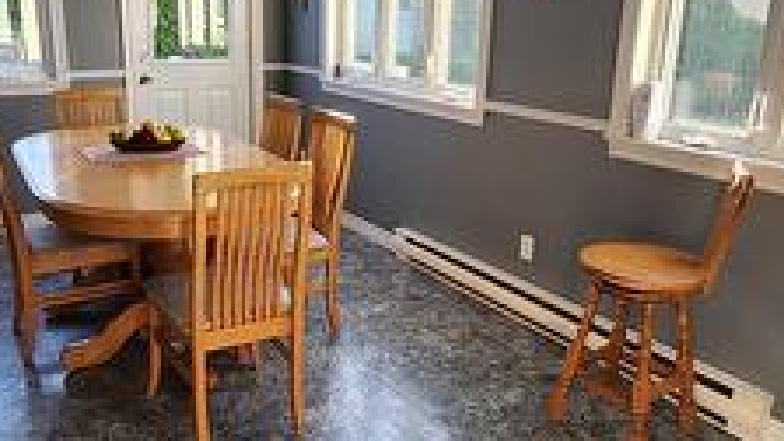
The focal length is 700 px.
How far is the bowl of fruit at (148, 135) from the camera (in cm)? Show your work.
Opposite edges: (108, 137), (188, 137)
Actual span ≈ 35.7 cm
Apparent span = 188 − 108 = 80 px
Depth = focal length × actual span ÷ apparent span = 700 × 35.7 ÷ 80 = 312.4 cm
